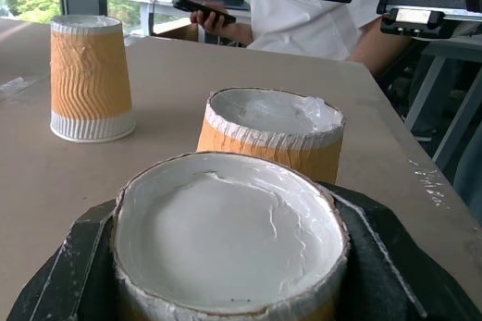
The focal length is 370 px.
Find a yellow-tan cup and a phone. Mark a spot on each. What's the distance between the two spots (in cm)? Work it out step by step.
Yellow-tan cup: pixel (291, 129), depth ~ 13.7 cm
Phone: pixel (184, 5), depth ~ 86.6 cm
Offset in the image plane ~ 41.4 cm
Depth offset = 86.6 - 13.7 = 72.9 cm
Straight-line distance = sqrt(offset in the image plane**2 + depth offset**2) = sqrt(41.4**2 + 72.9**2) = 83.8 cm
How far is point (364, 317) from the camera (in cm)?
6.7
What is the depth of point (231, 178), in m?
0.098
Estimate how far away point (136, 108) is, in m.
0.357
